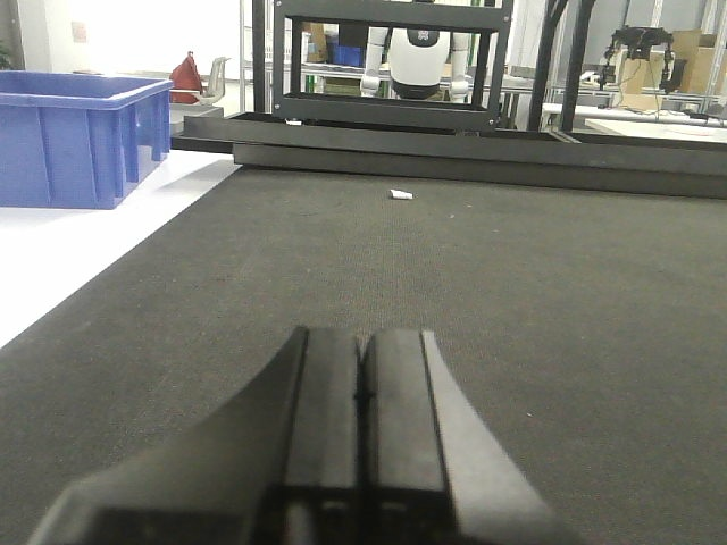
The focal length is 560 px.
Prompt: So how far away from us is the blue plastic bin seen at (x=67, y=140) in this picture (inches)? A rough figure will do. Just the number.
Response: 31

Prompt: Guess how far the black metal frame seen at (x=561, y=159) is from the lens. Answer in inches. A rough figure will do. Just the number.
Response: 38

